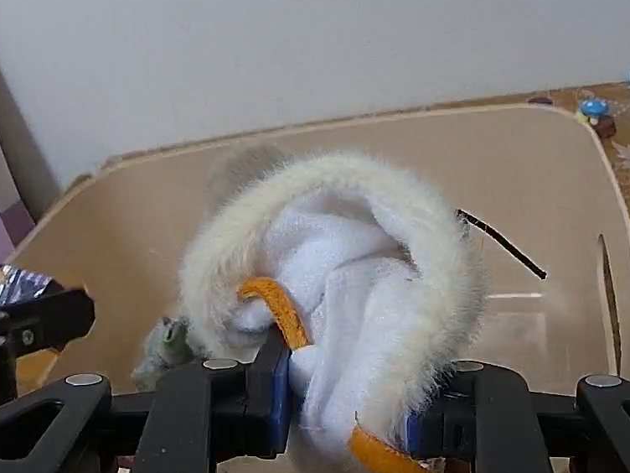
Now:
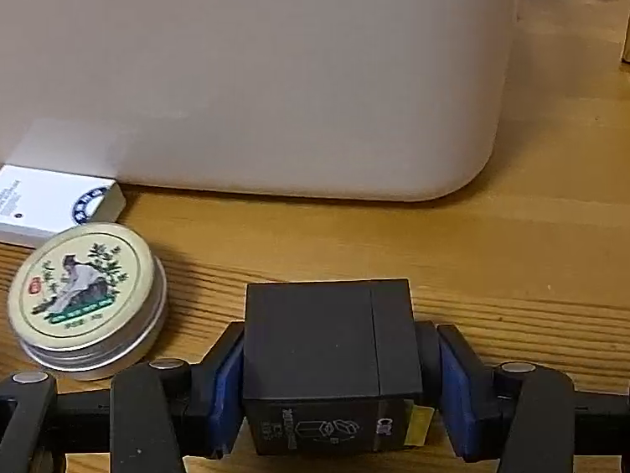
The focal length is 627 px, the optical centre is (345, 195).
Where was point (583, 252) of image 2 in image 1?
out of view
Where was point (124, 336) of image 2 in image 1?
out of view
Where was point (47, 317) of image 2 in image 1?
out of view
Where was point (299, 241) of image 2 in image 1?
out of view
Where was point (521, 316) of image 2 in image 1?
out of view
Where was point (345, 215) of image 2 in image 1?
out of view
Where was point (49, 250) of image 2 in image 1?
out of view
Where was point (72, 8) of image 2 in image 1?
out of view
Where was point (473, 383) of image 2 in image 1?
on the gripper
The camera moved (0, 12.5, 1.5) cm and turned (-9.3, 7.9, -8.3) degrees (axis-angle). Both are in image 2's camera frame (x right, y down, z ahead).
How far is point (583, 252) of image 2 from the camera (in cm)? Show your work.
In image 1: out of view, so can't triangulate
Depth by eye ≈ 20.8 cm
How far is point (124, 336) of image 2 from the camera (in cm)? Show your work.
In image 1: out of view, so can't triangulate
Depth by eye ≈ 17.4 cm
